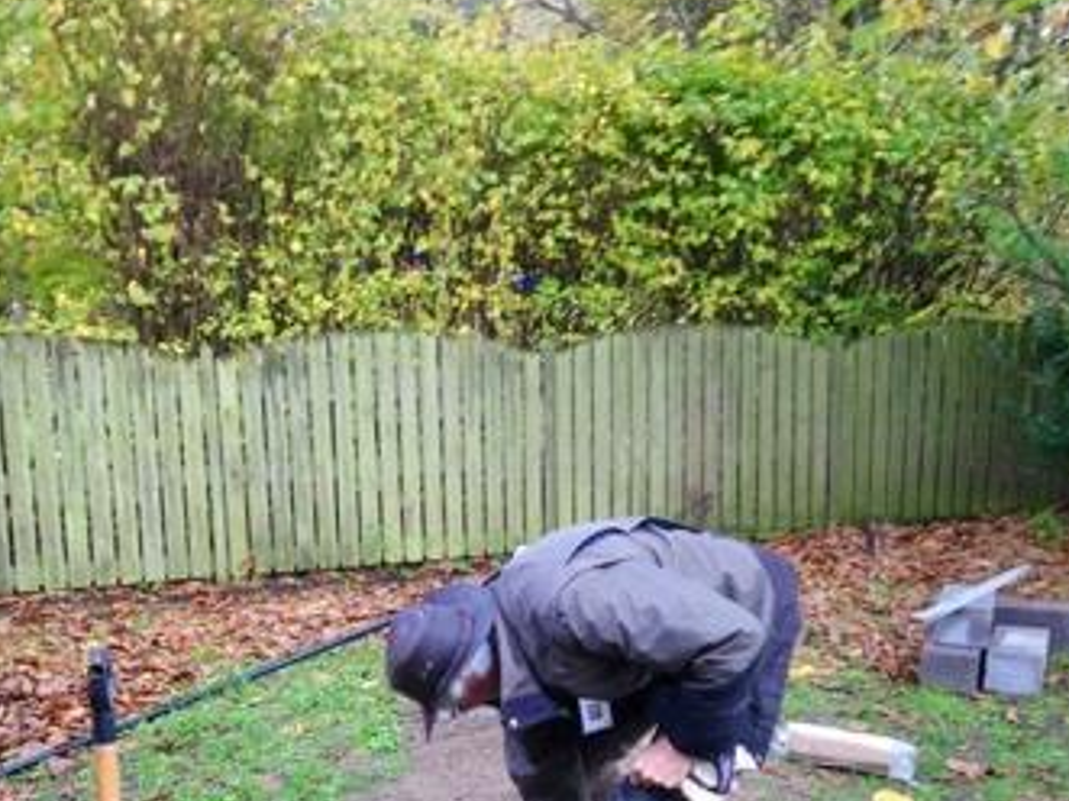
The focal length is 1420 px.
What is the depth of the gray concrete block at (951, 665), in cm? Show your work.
Opposite edges: (916, 667), (983, 667)
Physical span ~ 31.6 cm
Span in the image = 983 - 916 = 67 px
Distance from the camera = focal length * physical span / span in the image = 1420 * 31.6 / 67 = 669.7 cm
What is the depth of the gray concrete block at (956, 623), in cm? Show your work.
Opposite edges: (924, 625), (993, 625)
Physical span ~ 33.6 cm
Span in the image = 993 - 924 = 69 px
Distance from the camera = focal length * physical span / span in the image = 1420 * 33.6 / 69 = 691.5 cm
